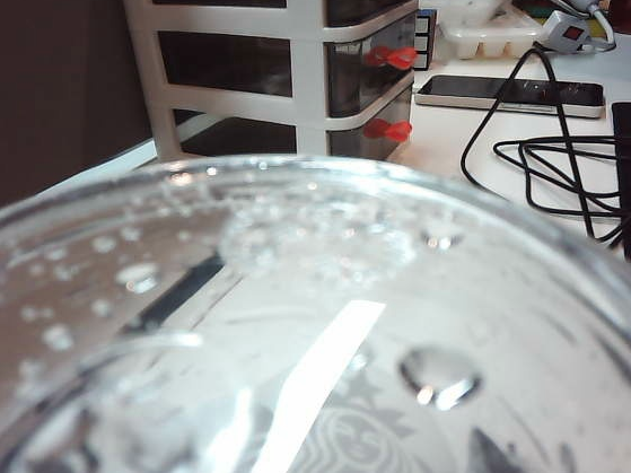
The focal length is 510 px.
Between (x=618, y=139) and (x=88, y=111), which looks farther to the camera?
(x=618, y=139)

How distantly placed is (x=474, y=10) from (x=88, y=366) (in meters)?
0.585

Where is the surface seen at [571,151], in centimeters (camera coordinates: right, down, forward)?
(18.2, -6.0, 36.6)

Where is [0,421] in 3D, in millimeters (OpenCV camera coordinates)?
(-120, 70, 194)

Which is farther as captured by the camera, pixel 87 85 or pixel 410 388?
pixel 87 85

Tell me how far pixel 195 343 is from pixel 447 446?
0.113m

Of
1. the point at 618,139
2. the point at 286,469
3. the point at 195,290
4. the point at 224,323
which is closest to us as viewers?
the point at 286,469

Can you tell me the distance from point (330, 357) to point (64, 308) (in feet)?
0.436

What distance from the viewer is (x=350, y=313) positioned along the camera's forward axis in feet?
0.782

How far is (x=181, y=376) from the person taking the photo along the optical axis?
0.209 metres

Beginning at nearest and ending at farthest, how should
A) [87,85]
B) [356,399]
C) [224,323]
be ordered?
[356,399] → [224,323] → [87,85]

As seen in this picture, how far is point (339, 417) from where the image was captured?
0.189 meters

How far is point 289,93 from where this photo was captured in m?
0.312

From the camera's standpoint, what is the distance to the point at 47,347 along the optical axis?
227 mm

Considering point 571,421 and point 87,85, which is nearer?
point 571,421

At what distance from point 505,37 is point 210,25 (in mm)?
424

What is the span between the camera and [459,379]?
201 mm

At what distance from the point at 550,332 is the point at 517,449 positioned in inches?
2.55

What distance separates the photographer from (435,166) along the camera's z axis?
0.377m

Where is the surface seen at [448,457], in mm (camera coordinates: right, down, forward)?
(45, 75, 173)

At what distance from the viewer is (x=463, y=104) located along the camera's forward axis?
0.481 m

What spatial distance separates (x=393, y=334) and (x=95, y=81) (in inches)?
9.95

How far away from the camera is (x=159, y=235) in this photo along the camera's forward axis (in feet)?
0.991
